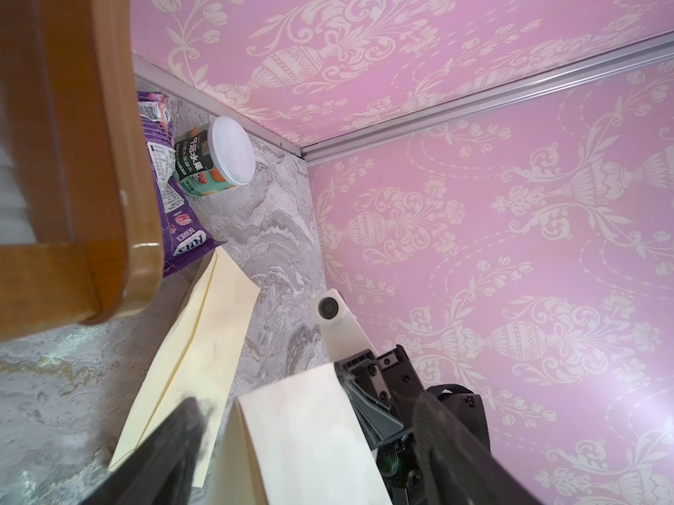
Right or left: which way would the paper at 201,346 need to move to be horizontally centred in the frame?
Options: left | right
right
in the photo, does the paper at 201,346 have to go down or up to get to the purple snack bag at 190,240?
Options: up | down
up
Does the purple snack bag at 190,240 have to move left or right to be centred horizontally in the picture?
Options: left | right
right
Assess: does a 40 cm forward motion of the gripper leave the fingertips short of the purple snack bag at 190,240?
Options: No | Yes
No
